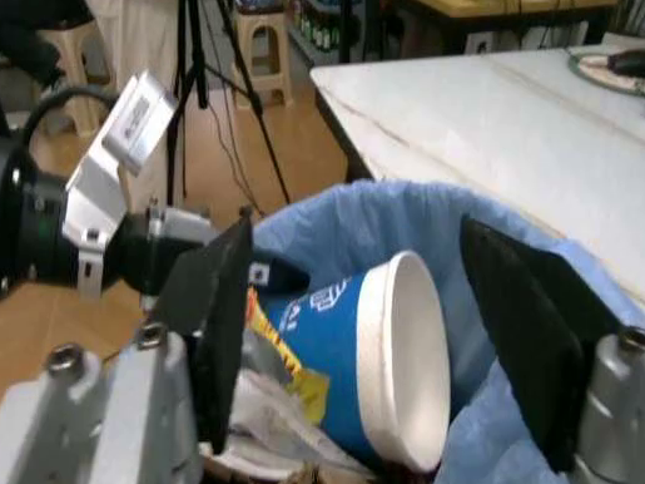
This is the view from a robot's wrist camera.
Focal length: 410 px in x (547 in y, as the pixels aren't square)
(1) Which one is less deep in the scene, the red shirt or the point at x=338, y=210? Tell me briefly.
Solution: I can't find the red shirt in this picture.
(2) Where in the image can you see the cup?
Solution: x=363, y=357
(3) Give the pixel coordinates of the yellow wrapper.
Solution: x=278, y=346
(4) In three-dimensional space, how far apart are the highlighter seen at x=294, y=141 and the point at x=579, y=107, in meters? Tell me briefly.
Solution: I can't tell, because I don't see any highlighter.
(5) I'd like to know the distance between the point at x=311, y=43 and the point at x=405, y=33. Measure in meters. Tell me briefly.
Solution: Best guess: 1.077 m.
